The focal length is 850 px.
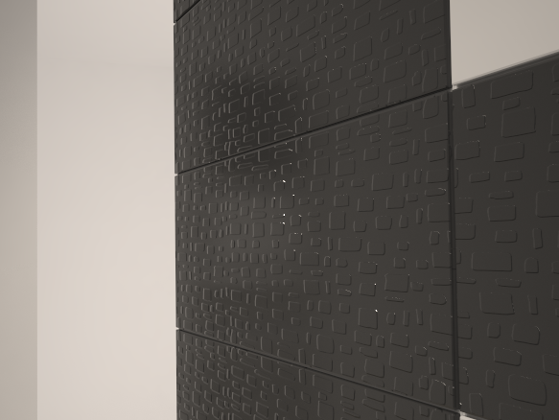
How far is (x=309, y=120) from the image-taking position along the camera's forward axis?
39.8 inches

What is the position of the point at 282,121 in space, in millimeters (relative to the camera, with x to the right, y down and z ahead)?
(4, -114, 1088)

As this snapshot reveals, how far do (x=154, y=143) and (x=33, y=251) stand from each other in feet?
10.8

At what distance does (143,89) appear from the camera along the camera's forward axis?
19.1ft

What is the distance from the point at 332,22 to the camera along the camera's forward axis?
95 cm

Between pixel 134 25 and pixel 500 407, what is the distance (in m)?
4.39

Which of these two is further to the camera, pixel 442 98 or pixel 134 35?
pixel 134 35

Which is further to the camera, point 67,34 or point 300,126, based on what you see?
point 67,34

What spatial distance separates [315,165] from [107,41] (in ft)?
14.4

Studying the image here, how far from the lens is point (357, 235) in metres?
0.90

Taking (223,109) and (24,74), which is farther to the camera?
(24,74)

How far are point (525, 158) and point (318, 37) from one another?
41cm

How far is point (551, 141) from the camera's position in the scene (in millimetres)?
616

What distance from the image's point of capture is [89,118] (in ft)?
18.6

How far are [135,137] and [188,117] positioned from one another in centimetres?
439

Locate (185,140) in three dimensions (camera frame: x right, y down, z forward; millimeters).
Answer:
(-165, -122, 1497)

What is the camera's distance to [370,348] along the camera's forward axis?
87cm

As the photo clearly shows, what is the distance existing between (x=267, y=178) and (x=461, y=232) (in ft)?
1.49

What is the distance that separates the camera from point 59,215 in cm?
556

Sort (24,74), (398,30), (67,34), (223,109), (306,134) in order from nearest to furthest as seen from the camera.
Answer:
(398,30)
(306,134)
(223,109)
(24,74)
(67,34)

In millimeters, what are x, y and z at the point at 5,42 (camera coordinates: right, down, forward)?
(-831, -507, 2587)

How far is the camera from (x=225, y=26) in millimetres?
1297

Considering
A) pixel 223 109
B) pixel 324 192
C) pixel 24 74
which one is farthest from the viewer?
pixel 24 74
